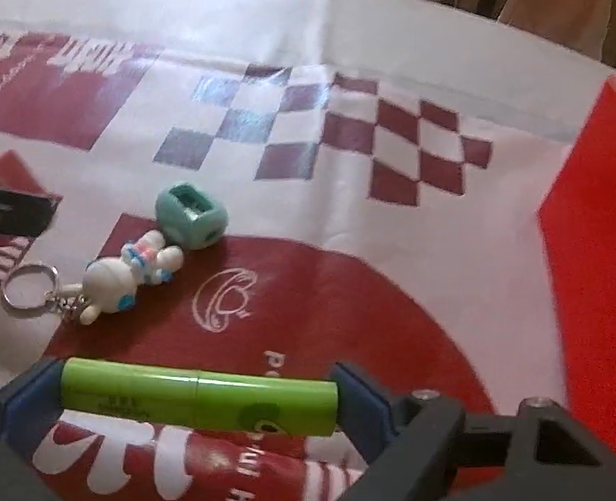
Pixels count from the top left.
* **the spot at [338, 351] distance from viewpoint:** 226 millimetres
* **the spot at [171, 317] observed depth:** 224 millimetres
* **the spot at [135, 300]–the spot at [142, 159] distance:** 98 millimetres
* **greater camera distance (the spot at [221, 91], the spot at [142, 159]):** The spot at [221, 91]
* **depth to the spot at [135, 300]:** 225 millimetres
